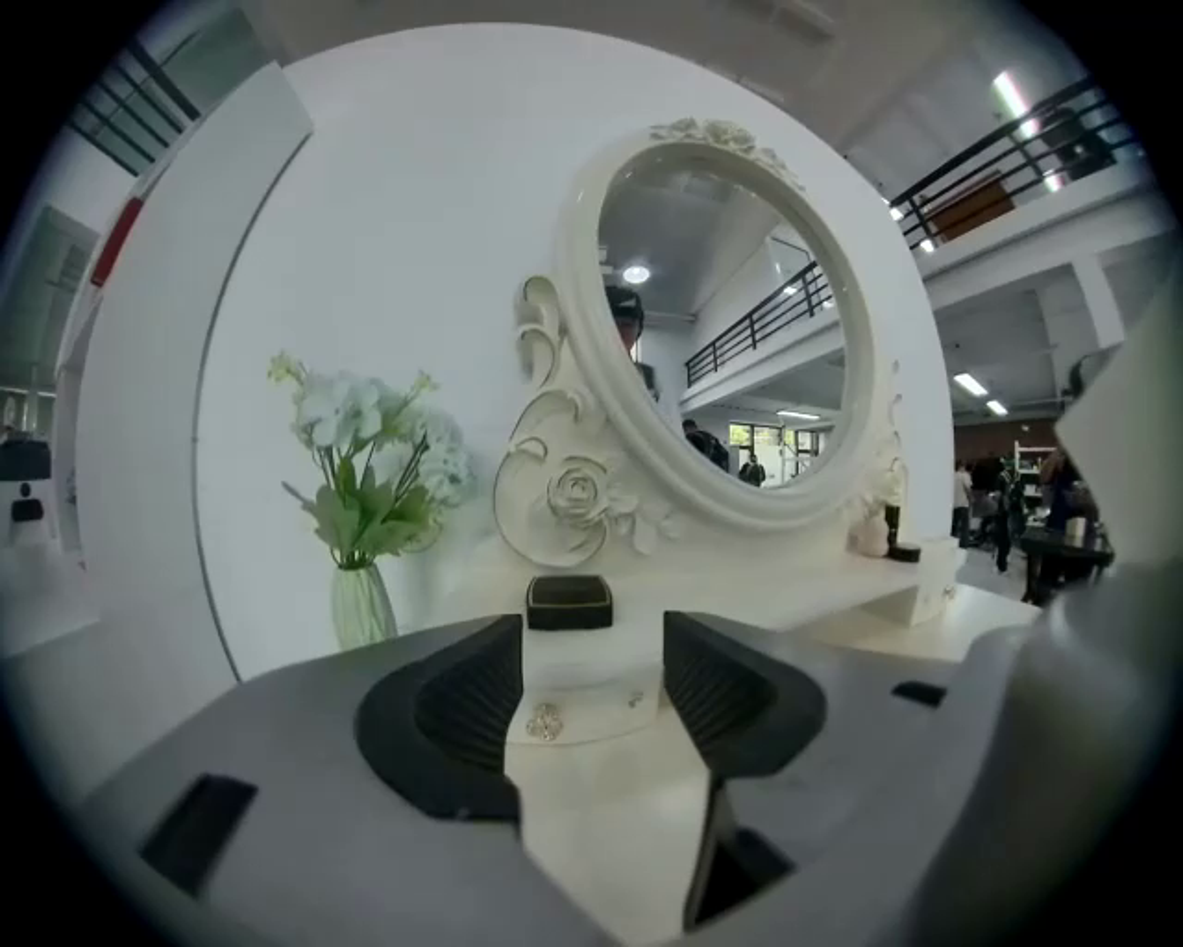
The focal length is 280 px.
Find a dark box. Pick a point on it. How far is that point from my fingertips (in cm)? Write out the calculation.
Where the fingertips would meet: pixel (614, 602), depth ≈ 11.0 cm
Dark box: pixel (570, 602), depth ≈ 19.7 cm
Ahead = object depth - fingertip depth = 19.7 - 11.0 = 8.7 cm
Right of the fingertips ≈ -2.7 cm
Down from the fingertips ≈ 4.2 cm
Total distance = √(ahead² + right² + down²) = √(8.7² + (-2.7)² + 4.2²) = 10.0 cm
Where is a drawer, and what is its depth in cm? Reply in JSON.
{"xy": [601, 700], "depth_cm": 16.4}
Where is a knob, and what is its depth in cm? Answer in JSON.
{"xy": [542, 724], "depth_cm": 15.3}
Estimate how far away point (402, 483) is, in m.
0.195
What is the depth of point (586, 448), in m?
0.281
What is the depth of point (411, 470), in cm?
19.6
